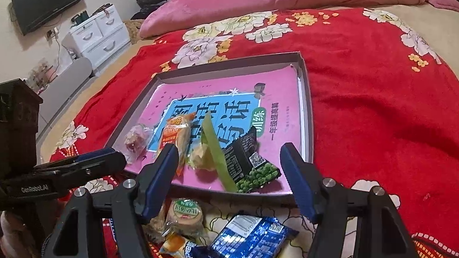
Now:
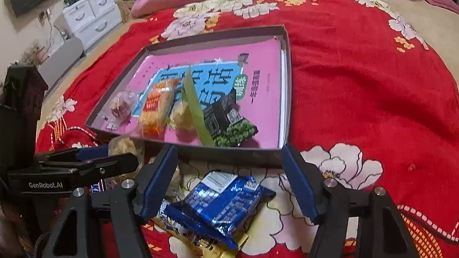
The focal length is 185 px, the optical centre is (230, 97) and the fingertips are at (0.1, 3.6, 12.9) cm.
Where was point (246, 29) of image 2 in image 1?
[261, 57]
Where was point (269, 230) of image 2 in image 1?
out of view
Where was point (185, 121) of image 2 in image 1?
[206, 164]
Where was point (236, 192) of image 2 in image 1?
[262, 236]
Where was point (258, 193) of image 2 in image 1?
[283, 236]
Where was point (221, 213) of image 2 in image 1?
[248, 257]
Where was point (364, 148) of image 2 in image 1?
[383, 183]
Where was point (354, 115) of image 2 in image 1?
[373, 148]
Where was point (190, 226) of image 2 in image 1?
out of view
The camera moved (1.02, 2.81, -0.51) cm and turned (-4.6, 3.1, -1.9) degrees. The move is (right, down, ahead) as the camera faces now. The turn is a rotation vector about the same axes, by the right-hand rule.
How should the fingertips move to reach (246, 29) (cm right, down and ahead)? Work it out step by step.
In image 1: (261, 57)
Lens distortion: too large to triangulate
Estimated depth ≈ 30.8 cm
Right of the camera ≈ 2.8 cm
Down from the camera ≈ -12.0 cm
Offset = (right, down, depth) - fingertips = (2.8, -12.0, 30.8) - (0.1, 3.6, 12.9) = (2.7, -15.6, 17.9) cm
Is that point where the fingertips would close? no
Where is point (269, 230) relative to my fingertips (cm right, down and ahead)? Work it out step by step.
In image 1: out of view, so can't triangulate
Estimated depth ≈ 11.6 cm
Right of the camera ≈ 3.0 cm
Down from the camera ≈ 10.5 cm
Offset = (right, down, depth) - fingertips = (3.0, 10.5, 11.6) - (0.1, 3.6, 12.9) = (2.9, 6.9, -1.3) cm
Is that point where the fingertips would close? no
